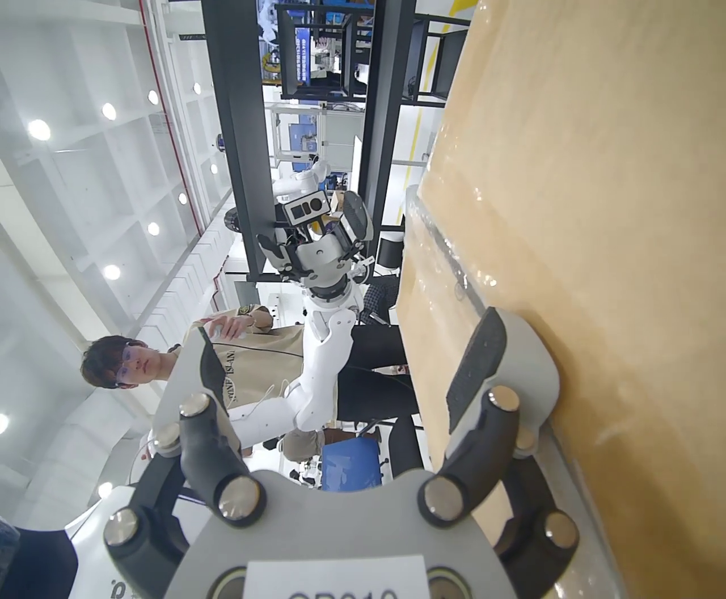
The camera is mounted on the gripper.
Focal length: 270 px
Give me the range from the camera to point [81, 257]. Measure in meters.
Answer:
~3.29 m
Okay, how far behind the cardboard at [595, 228] does point [91, 130] sit? Measure in meters.
Answer:
~3.17 m
In this picture, how far from the camera is point [72, 125]? Measure in meters.
Answer:
~3.01 m
Please verify whether the lens is less than 0.15 m from point [594, 244]. (yes/no)
Answer:
yes
How far away does point [460, 105] sit from the point where this was shot? Measure in meters.
Answer:
~0.14 m
In three-dimensional space, how far apart are the cardboard at [595, 228] and point [72, 125]? Measure in meters.
Answer:
~4.96 m
How far does the camera sit from point [95, 53]? Measure in meters.
Answer:
~3.08 m
please estimate depth for point [44, 224]
Measure in meters.
Answer:
~2.73 m
